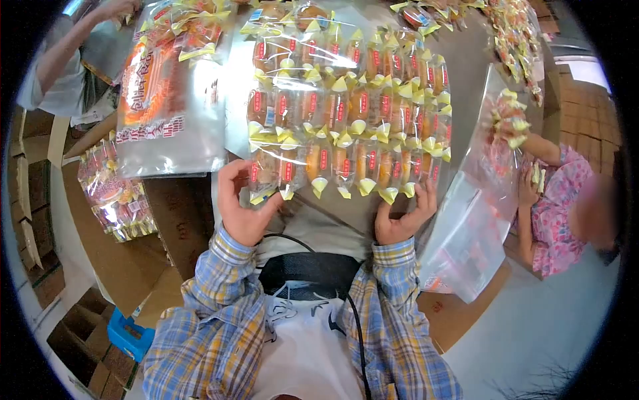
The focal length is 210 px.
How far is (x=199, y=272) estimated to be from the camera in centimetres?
30.8

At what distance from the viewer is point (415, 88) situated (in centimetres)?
26.6

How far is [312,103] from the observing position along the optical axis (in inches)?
9.78

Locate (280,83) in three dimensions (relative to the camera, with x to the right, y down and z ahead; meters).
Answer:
(-0.045, -0.150, 0.236)

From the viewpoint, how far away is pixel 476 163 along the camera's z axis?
0.396m

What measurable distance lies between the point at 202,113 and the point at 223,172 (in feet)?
0.392

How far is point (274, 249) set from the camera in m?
0.429

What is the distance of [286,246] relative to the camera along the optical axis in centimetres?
43.1

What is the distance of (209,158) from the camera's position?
30.3 centimetres

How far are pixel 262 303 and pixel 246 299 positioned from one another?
34 mm

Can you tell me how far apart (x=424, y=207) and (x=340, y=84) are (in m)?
0.227

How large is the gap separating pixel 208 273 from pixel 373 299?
300 mm

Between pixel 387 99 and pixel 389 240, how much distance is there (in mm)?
238

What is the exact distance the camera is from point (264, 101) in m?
0.241

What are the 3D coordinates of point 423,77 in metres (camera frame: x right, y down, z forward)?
(0.183, -0.204, 0.267)

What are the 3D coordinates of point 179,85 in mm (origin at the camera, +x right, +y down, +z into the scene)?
(-233, -193, 254)

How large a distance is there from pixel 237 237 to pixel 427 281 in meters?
0.451

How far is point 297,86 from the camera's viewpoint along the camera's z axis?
23.9 cm
